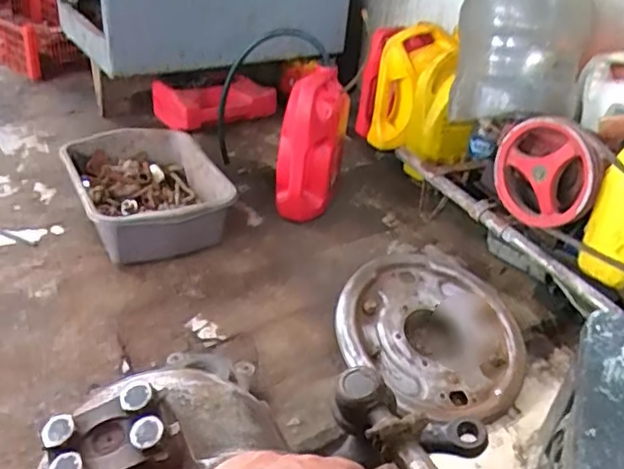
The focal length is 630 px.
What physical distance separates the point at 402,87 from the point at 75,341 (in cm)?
79.4

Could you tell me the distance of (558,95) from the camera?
104.9 centimetres

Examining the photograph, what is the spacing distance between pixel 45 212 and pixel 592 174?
0.92 metres

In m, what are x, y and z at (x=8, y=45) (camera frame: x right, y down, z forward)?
(-0.684, -0.427, 1.417)

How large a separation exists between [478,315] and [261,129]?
0.68 m

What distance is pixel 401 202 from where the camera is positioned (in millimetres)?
1348

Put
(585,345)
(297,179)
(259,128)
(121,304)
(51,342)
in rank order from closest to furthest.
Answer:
(585,345), (51,342), (121,304), (297,179), (259,128)

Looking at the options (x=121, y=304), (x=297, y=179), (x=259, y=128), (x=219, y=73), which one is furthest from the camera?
(x=259, y=128)

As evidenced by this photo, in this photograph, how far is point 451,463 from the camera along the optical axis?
0.82 m

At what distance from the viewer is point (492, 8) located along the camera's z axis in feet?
3.28

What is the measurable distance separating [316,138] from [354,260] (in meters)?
0.23

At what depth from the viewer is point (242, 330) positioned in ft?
3.21

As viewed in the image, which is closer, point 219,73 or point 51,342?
point 51,342

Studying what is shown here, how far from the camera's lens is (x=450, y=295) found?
1.00 m

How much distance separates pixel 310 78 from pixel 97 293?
1.626ft

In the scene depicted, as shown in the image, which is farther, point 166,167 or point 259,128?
point 259,128

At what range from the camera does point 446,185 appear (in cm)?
110.9

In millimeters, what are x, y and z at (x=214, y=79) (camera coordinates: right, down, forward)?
(-201, -320, 1298)

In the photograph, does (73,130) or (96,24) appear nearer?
(96,24)

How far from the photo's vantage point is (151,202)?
106.9cm

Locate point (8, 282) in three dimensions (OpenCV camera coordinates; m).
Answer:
(-0.477, 0.075, 0.986)

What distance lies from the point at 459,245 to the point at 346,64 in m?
0.48

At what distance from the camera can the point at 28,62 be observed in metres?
1.47
